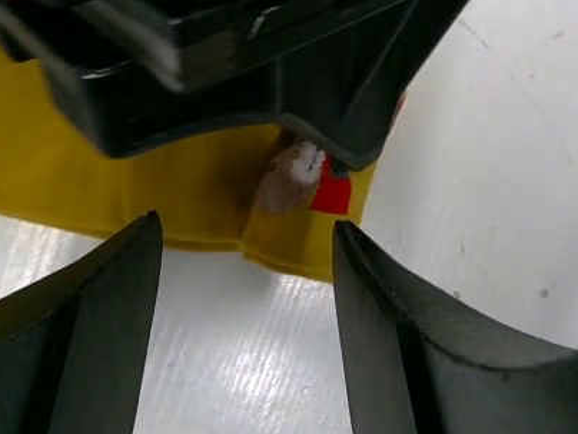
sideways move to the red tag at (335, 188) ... Right by 3 centimeters.
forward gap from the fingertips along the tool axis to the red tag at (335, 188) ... 3 centimeters.
